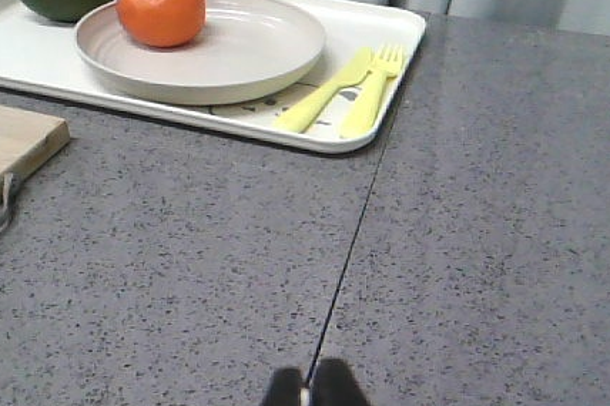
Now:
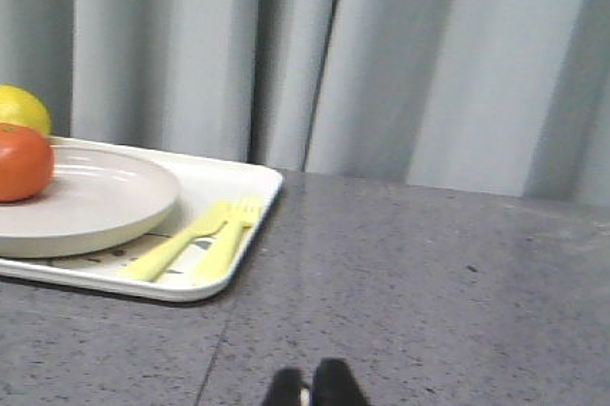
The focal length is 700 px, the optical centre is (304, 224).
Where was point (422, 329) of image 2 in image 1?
[567, 189]
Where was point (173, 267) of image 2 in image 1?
[321, 117]
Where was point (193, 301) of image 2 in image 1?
[341, 153]
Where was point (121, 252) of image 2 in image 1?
[273, 102]
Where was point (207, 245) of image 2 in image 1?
[353, 96]
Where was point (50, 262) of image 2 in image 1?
[211, 110]
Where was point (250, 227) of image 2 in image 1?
[394, 77]
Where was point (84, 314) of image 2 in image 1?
[245, 161]
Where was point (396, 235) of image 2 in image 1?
[545, 88]
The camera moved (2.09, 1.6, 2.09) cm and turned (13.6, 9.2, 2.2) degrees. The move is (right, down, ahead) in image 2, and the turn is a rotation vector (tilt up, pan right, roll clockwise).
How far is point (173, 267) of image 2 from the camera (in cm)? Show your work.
Match in image 1: (321, 117)
Lens distortion: small
Corrected for the turn = (321, 117) rotated by (-13.6, -9.2, -2.2) degrees = (207, 286)
Shift in x = 207 - 173 = 34 px
Pixels from centre = 207 - 304 = -97 px
Depth = (focal length * move right - pixels from centre * move ahead) / shift = (700 * 2.09 - (-97) * 2.09) / 34 = (1463 - (-202.73)) / 34 = 1665.73 / 34 = 49.0 cm
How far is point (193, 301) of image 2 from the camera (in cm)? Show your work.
Match in image 1: (341, 153)
Lens distortion: small
Corrected for the turn = (341, 153) rotated by (-13.6, -9.2, -2.2) degrees = (228, 321)
Shift in x = 228 - 193 = 35 px
Pixels from centre = 228 - 304 = -76 px
Depth = (focal length * move right - pixels from centre * move ahead) / shift = (700 * 2.09 - (-76) * 2.09) / 35 = (1463 - (-158.84)) / 35 = 1621.84 / 35 = 46.3 cm
